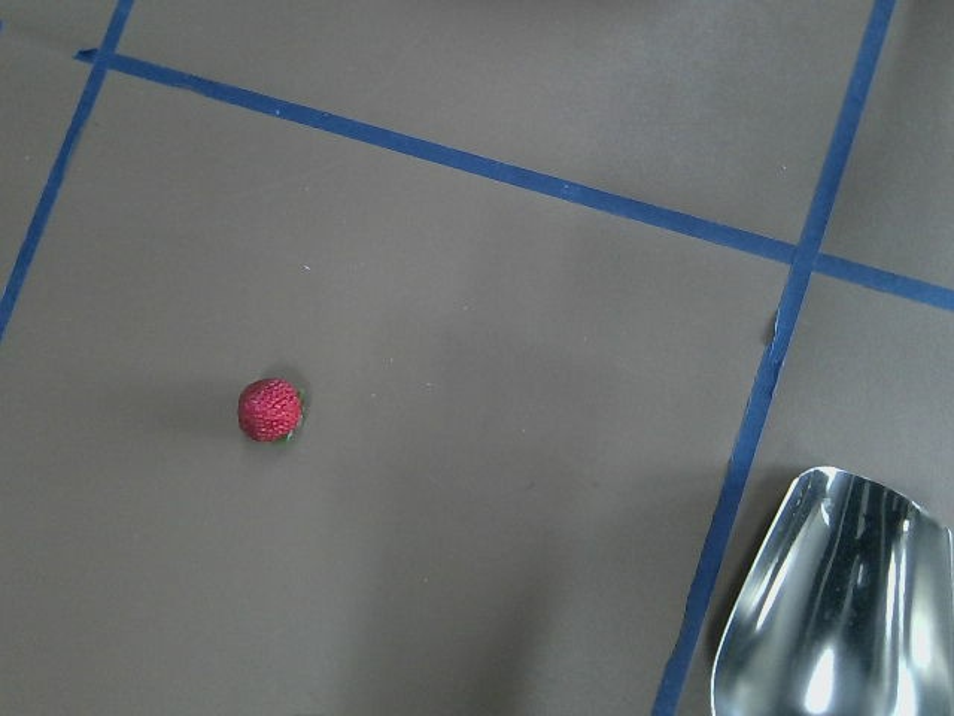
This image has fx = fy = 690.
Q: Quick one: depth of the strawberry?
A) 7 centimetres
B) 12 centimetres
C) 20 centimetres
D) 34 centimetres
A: D
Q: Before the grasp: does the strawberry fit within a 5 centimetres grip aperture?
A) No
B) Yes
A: B
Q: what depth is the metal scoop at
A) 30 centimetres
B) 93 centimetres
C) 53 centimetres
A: A
